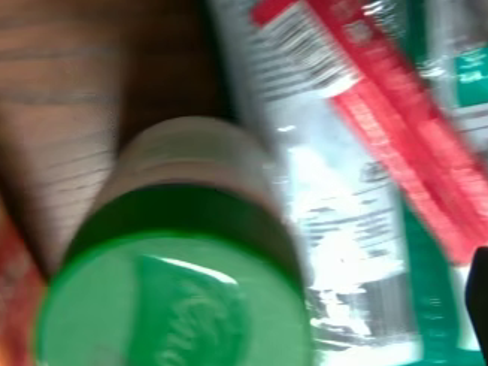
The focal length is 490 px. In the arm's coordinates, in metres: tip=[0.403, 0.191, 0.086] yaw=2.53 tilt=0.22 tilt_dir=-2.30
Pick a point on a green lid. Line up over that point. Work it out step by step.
Green lid: at (173, 317)
Where the gripper would land: (208, 295)
Offset right in the image ≈ -0.007 m
Offset up in the image ≈ -0.006 m
Image right, in the arm's axes = (cos(yaw), sin(yaw)) = (cos(2.53), sin(2.53)) = (-0.819, 0.574)
Image up, in the arm's axes = (-sin(yaw), cos(yaw)) = (-0.574, -0.819)
Move = offset right × image right + offset up × image up = -0.007 × (-0.819, 0.574) + (-0.006) × (-0.574, -0.819) = (0.009, 0.001) m
Goal = tip + move = (0.403, 0.191) + (0.009, 0.001) = (0.412, 0.192) m
Distance to move = √(0.009² + 0.001²) = 0.009 m
Lined up before moving (within 0.02 m)? 0.009 < 0.02, so yes
